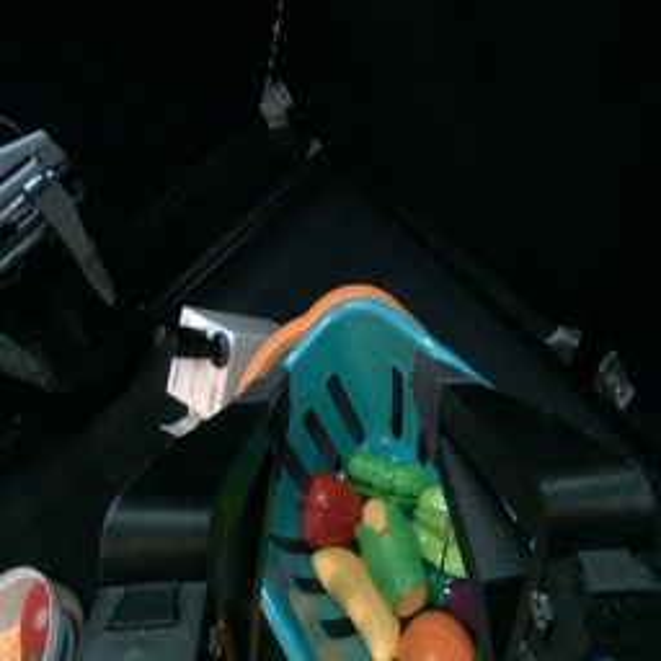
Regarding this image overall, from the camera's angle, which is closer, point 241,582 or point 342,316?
point 241,582

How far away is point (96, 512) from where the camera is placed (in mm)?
473

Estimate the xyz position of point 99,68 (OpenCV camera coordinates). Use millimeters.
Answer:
(-339, -283, 581)

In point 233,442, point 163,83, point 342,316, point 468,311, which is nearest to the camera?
point 233,442

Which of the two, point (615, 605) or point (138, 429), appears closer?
point (615, 605)

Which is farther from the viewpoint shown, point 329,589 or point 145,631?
point 329,589

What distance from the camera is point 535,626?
0.076 m

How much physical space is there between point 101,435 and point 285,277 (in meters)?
0.285

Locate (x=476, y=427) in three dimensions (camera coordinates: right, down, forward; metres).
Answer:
(0.034, 0.018, 0.096)

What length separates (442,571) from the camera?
0.325 meters

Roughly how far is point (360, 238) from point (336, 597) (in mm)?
342

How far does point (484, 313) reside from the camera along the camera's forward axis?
0.452 meters

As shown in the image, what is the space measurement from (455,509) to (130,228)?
0.713m

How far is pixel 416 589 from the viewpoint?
30.6 centimetres

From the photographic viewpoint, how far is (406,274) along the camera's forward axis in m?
0.506

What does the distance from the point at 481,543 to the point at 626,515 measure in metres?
0.041

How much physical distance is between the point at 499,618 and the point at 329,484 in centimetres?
27.8

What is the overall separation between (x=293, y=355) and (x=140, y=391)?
31.7 centimetres

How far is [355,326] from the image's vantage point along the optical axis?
1.120 feet

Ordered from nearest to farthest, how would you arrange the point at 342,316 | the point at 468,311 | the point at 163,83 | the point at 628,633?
1. the point at 628,633
2. the point at 342,316
3. the point at 468,311
4. the point at 163,83

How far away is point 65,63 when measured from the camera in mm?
560

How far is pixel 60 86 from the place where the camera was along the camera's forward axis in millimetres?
568

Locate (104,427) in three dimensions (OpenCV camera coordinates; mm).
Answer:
(-301, 97, 530)
